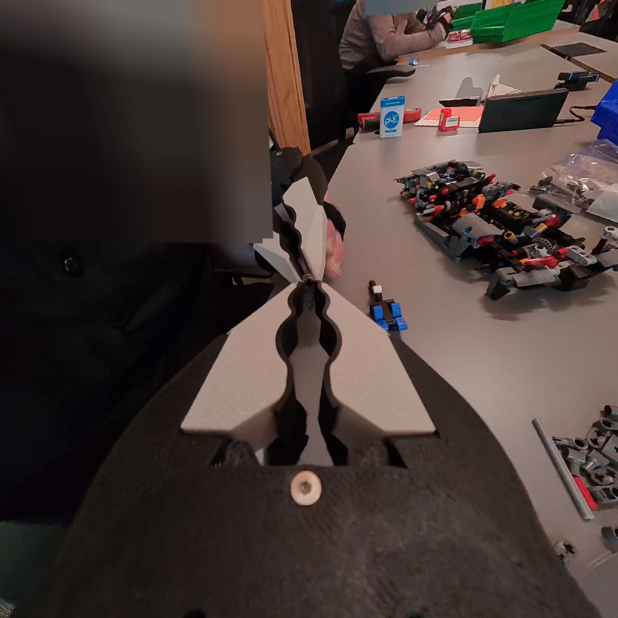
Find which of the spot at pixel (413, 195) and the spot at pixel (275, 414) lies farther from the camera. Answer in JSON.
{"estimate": "spot at pixel (413, 195)"}

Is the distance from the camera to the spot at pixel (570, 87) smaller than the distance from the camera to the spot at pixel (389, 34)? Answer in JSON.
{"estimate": true}

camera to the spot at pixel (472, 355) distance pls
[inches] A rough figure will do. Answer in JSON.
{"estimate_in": 9}

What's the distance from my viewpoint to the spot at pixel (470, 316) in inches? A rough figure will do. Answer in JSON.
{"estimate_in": 10}

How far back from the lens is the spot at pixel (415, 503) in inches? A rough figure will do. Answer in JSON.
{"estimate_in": 2}

